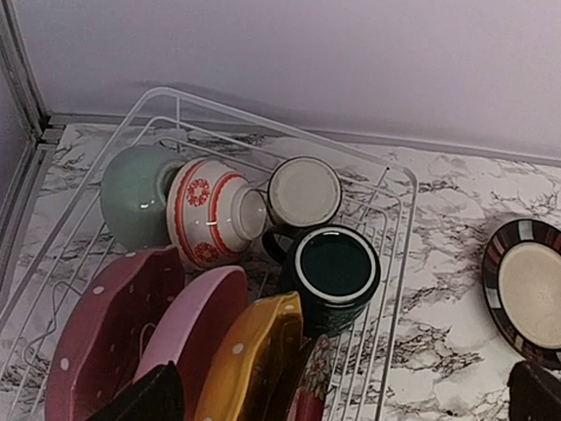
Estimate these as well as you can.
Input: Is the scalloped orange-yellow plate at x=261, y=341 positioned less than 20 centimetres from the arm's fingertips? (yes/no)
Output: Yes.
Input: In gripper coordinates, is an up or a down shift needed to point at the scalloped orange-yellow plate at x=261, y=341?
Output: Down.
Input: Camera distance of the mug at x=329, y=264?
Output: Approx. 32.8 centimetres.
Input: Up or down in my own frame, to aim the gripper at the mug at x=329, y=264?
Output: Down.
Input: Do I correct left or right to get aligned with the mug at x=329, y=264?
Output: Left.
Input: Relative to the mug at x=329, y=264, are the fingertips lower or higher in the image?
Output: Lower.
